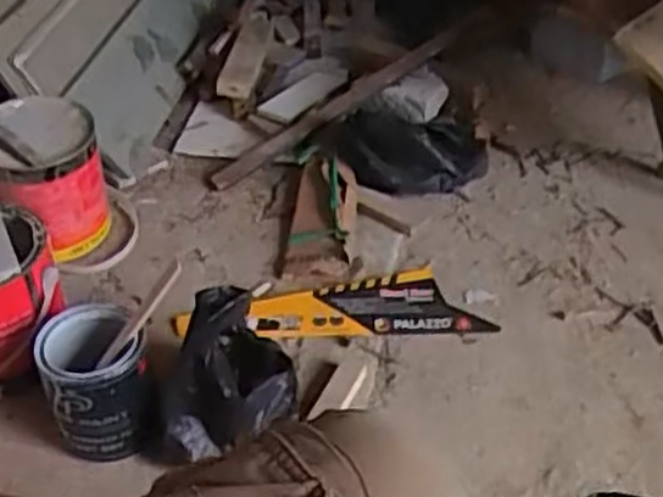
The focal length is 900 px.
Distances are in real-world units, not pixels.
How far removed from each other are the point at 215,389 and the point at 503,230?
0.498 m

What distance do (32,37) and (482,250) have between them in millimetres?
655

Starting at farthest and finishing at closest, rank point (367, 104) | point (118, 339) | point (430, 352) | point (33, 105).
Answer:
point (367, 104) → point (33, 105) → point (430, 352) → point (118, 339)

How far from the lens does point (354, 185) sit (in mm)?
1216

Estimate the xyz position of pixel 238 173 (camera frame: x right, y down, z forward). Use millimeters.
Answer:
(-133, -107, 1280)

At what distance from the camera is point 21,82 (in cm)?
116.9

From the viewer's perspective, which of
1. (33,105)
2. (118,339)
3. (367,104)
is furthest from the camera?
(367,104)

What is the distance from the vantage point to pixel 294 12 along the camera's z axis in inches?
62.89

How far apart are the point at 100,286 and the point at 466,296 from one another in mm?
446

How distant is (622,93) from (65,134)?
879 millimetres

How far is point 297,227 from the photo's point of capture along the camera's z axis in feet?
3.861

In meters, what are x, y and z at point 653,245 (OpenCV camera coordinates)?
(0.402, -0.004, 1.145)

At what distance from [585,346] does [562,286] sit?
10.0 centimetres

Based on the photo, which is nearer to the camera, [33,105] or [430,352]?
[430,352]

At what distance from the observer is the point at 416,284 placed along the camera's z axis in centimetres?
108.4

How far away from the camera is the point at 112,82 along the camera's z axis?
1314mm

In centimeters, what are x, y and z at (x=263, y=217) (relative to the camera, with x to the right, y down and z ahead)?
(-9.1, -4.2, 121.2)

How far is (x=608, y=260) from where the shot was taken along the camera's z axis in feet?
3.728

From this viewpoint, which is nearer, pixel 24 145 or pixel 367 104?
pixel 24 145

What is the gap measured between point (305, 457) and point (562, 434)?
1.908 feet

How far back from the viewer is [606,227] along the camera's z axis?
1.187 metres

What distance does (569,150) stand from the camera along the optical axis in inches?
52.31

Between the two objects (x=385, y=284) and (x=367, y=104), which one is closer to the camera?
(x=385, y=284)
